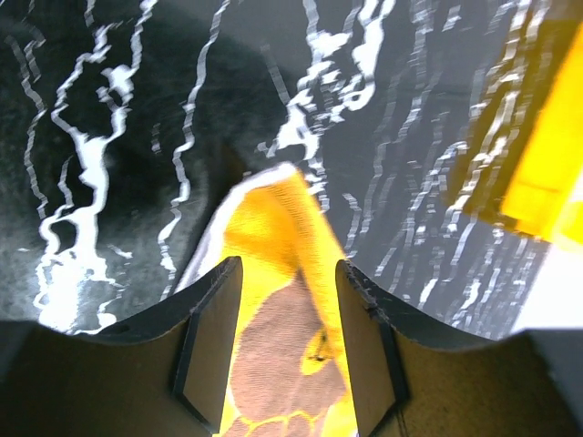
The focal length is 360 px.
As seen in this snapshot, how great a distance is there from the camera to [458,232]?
363 mm

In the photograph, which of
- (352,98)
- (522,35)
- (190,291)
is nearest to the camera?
(190,291)

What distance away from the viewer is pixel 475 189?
35.3 centimetres

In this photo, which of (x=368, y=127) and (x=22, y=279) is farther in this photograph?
(x=368, y=127)

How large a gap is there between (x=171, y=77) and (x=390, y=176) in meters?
0.169

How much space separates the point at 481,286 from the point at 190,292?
45.7cm

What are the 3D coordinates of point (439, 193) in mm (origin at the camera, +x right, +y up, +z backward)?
(130, 25, -313)

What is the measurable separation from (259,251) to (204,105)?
0.080 m

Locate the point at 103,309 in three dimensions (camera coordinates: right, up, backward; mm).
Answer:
(-87, -40, -162)

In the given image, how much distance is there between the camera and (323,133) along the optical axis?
0.207 meters

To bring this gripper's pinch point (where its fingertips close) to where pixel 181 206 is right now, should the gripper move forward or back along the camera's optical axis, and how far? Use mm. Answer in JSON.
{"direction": "forward", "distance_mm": 19}

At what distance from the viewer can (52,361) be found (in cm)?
3.9

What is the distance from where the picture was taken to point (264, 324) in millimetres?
219

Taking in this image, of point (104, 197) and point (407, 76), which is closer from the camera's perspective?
point (104, 197)

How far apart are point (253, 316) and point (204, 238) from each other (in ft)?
0.197

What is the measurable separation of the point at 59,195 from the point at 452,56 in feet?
0.868

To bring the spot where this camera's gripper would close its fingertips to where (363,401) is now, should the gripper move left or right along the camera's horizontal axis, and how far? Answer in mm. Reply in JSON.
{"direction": "right", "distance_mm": 21}

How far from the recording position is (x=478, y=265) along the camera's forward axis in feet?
1.411

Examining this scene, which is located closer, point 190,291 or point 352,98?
point 190,291

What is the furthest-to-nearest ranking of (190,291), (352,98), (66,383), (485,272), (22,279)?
(485,272) → (352,98) → (22,279) → (190,291) → (66,383)

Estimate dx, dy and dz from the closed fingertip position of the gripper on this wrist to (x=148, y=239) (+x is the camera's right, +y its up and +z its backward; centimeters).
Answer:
(-6.5, 1.1, -1.5)

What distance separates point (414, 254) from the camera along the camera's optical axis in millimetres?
322

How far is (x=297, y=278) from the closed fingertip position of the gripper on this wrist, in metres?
0.073

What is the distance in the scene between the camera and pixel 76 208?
14.1 centimetres

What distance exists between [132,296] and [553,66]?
1.475 feet

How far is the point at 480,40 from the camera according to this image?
273mm

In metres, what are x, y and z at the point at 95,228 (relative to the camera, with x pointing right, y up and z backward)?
(-0.083, -0.003, -0.148)
